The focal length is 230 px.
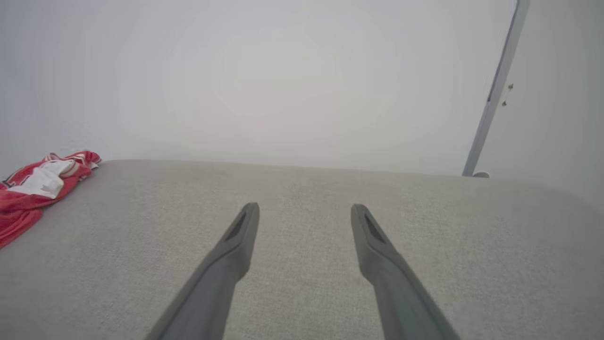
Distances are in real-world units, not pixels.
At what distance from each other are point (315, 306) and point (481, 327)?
5.64 inches

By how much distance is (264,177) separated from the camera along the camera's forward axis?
0.426m

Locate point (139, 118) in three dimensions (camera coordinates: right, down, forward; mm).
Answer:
(-458, -147, 659)

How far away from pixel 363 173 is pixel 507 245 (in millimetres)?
224

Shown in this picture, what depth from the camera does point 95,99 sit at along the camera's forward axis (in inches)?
25.94

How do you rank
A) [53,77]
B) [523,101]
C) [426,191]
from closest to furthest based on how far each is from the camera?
[426,191], [523,101], [53,77]

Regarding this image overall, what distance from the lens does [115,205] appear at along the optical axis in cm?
37.9

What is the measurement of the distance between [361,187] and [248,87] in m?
0.364

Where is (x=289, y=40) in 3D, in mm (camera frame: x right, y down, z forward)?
(-26, -277, 498)

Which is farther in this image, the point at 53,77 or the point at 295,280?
the point at 53,77

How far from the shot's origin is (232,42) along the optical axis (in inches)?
20.45

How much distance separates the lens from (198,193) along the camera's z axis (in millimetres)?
389

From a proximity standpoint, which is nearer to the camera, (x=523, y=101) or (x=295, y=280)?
(x=295, y=280)

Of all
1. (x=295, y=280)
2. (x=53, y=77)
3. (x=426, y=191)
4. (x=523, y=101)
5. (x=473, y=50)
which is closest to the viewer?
(x=295, y=280)

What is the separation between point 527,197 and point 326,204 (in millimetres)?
314

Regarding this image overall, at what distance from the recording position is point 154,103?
627mm

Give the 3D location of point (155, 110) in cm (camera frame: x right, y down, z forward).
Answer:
(-39.9, -16.4, 63.7)

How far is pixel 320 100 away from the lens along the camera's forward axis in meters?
0.545

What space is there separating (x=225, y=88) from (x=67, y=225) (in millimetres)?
402

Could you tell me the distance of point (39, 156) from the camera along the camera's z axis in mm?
808

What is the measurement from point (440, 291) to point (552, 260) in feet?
0.483

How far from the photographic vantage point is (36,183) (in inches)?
15.84

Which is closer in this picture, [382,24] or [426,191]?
[426,191]
